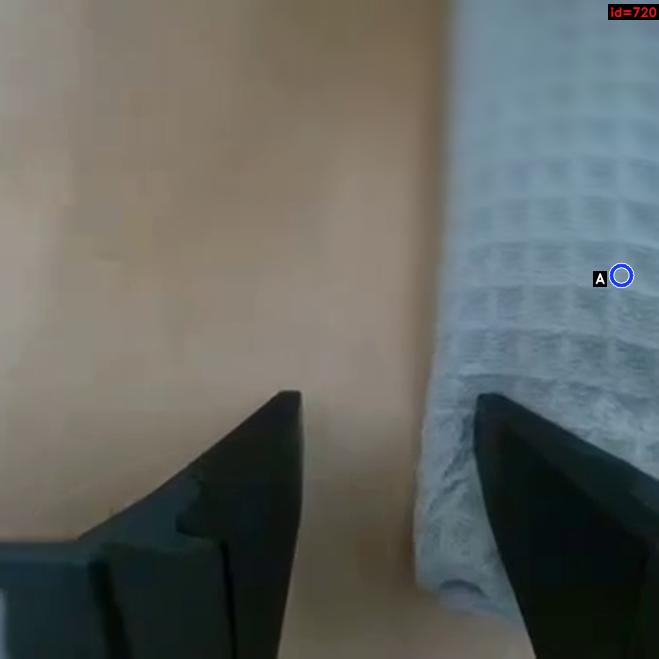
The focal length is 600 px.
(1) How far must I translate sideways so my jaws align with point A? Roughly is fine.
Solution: 0.04 m to the right or so.
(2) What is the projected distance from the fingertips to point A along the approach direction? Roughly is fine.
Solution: Close to 0.01 m.
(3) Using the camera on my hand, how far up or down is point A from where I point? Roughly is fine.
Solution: I'd say 0.03 m up.
